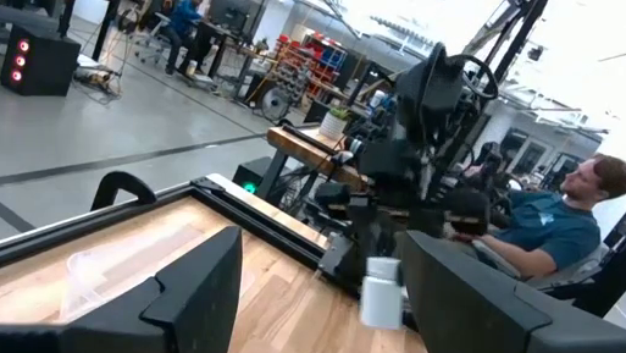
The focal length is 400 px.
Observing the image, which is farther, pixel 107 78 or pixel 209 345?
pixel 107 78

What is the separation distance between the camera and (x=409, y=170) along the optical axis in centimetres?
40.9

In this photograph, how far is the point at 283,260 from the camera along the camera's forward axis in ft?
2.53

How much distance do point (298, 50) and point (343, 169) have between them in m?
3.60

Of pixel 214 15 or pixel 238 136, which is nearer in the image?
pixel 238 136

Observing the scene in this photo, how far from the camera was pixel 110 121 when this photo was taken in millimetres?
3519

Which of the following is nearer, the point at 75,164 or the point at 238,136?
the point at 75,164

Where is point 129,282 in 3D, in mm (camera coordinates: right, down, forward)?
(-247, 143, 517)

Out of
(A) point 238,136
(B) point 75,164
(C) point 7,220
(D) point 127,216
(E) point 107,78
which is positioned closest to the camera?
(D) point 127,216

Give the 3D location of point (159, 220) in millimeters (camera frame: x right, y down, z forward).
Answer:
(-275, 78, 690)

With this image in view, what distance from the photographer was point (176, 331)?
2.39 inches

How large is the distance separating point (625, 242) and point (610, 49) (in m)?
4.87

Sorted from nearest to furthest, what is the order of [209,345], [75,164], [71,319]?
[209,345]
[71,319]
[75,164]

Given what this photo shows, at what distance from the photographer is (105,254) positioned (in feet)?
1.79

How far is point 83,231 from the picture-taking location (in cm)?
55.5

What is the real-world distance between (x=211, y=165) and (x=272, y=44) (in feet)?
8.06

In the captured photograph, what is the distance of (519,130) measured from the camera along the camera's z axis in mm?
4862

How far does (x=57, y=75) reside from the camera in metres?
3.33

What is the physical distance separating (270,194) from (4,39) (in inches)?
124.23

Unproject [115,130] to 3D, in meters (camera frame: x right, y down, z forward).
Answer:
(-1.751, -0.411, 3.401)

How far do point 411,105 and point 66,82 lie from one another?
3880mm

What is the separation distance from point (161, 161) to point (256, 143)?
1.86 metres

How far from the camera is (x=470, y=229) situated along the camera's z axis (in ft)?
1.37
